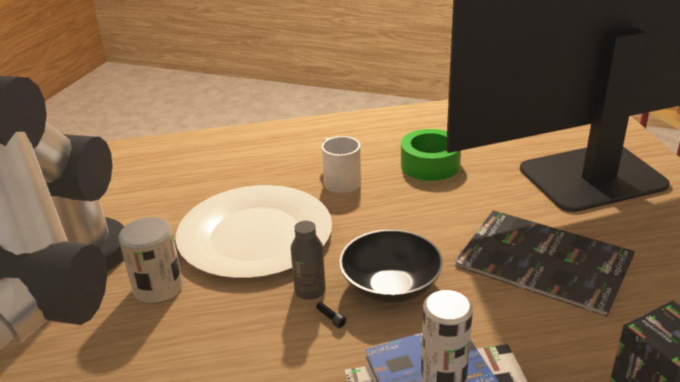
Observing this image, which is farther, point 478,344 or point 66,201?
point 66,201

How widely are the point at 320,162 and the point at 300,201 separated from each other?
0.16 meters

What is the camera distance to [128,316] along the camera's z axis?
1025 millimetres

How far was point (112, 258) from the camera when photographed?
1.11 m

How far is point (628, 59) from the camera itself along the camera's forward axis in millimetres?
1131

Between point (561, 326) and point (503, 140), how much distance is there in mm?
335

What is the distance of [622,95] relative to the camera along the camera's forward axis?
116.7 cm

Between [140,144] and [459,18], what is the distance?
73.8 centimetres

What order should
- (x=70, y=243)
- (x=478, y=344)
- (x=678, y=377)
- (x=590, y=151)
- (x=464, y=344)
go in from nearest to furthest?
(x=678, y=377), (x=464, y=344), (x=70, y=243), (x=478, y=344), (x=590, y=151)

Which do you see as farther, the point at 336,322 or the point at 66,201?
the point at 66,201

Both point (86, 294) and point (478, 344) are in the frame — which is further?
point (478, 344)

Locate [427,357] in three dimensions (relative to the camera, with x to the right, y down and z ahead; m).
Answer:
(0.097, 0.184, 0.787)

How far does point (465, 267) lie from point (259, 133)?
0.58 metres

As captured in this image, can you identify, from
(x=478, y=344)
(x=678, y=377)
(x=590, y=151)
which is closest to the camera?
(x=678, y=377)

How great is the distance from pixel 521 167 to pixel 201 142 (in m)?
0.64

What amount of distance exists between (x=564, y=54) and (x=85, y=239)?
2.621 feet

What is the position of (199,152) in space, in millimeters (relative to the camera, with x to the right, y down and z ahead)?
(-281, -76, 1418)

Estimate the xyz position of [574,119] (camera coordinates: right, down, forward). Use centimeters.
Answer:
(39.4, -12.1, 119.5)

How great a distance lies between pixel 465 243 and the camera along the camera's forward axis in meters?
1.14

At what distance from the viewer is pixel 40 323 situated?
2.715ft

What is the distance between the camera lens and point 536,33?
3.554ft

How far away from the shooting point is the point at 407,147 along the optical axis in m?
1.31

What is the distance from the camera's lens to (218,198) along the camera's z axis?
4.094 feet
